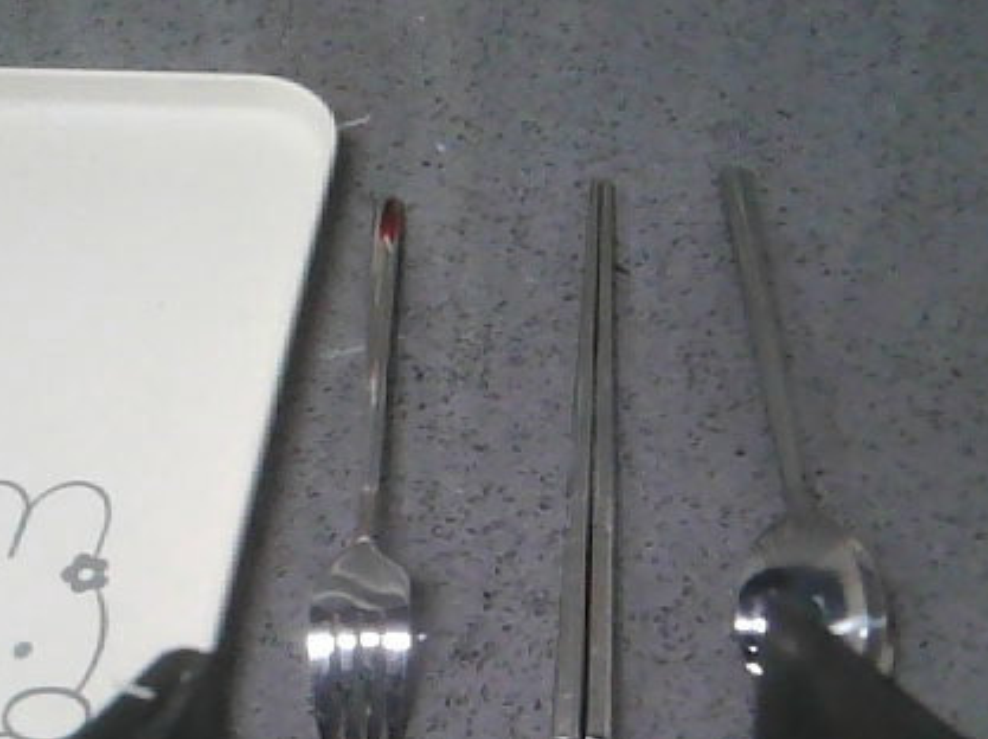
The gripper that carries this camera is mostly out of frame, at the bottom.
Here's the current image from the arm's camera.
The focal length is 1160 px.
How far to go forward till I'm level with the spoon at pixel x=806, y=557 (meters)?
0.162 meters.
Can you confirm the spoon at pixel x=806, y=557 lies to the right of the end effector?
Yes.
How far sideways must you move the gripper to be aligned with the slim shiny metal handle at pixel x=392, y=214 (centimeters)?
Left 3.2 centimeters.
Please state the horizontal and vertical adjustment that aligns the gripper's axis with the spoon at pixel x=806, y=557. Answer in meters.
Right 0.078 meters, down 0.067 meters.
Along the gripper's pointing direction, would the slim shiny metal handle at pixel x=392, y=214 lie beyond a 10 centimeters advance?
Yes.
